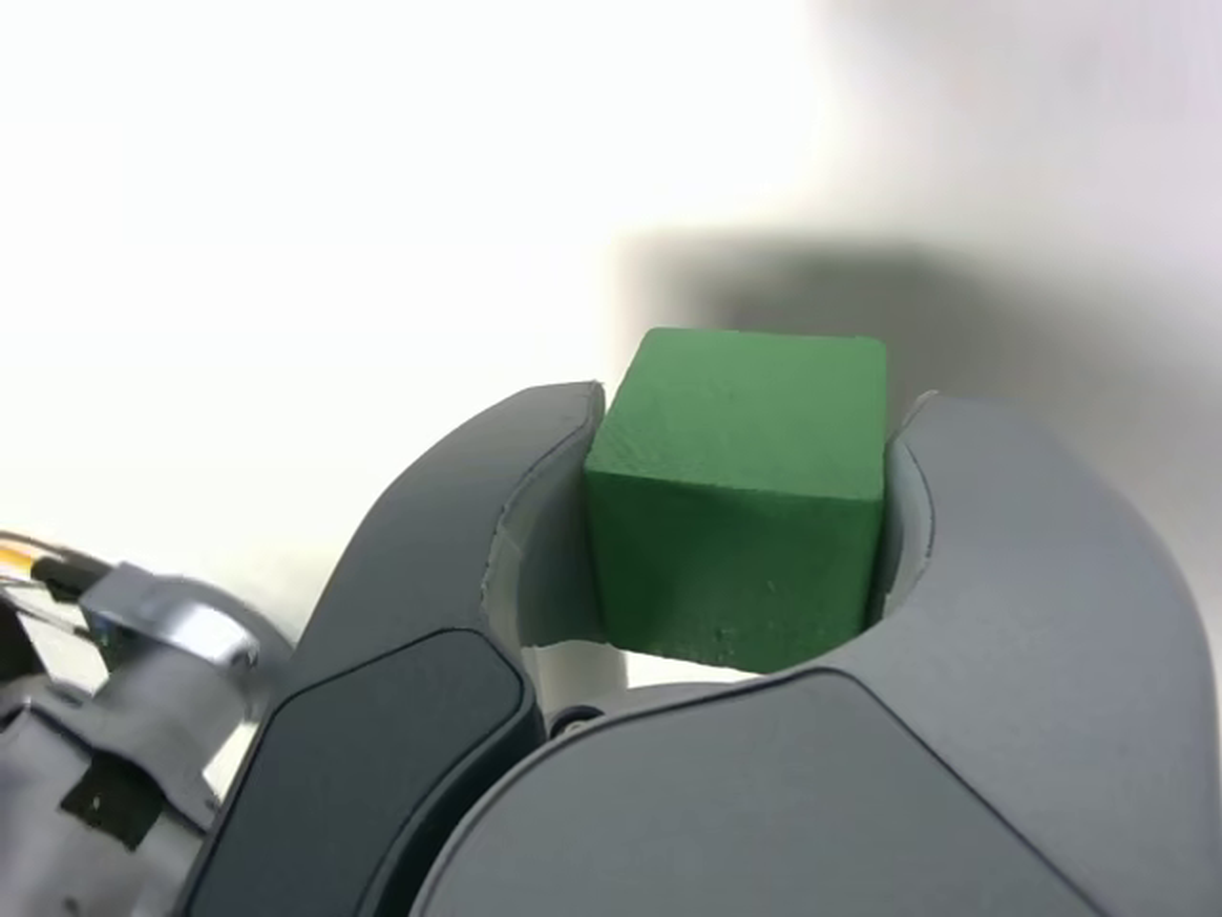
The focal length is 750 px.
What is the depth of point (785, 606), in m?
0.104
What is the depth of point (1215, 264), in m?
0.162
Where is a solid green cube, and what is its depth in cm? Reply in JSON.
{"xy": [736, 499], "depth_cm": 9.6}
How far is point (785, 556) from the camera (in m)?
0.099
